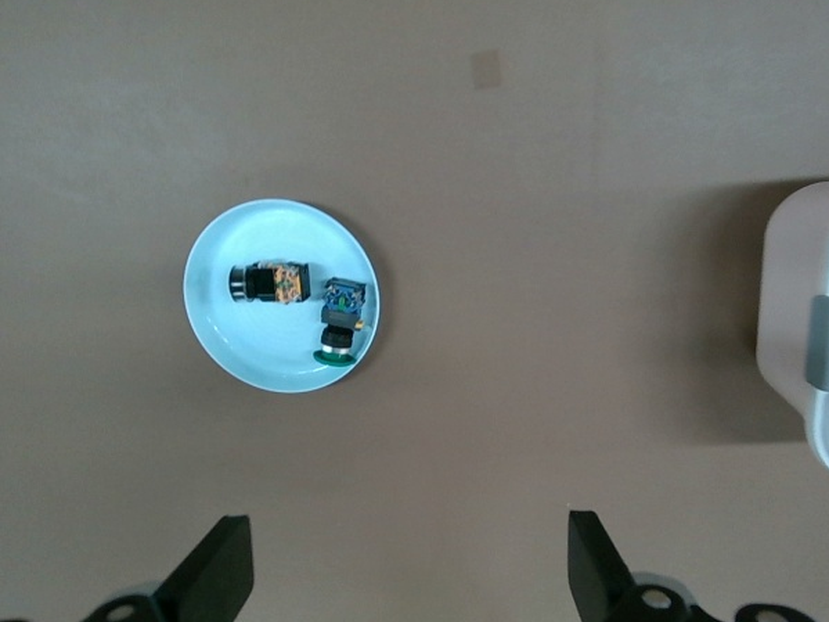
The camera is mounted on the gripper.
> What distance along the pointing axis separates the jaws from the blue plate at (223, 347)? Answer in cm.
36.1cm.
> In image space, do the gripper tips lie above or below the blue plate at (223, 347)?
Below.
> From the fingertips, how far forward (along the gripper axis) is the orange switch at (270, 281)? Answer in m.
0.322m.
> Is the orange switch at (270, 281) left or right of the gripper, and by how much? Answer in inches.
5.8in left.
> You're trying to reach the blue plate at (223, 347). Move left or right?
Left.
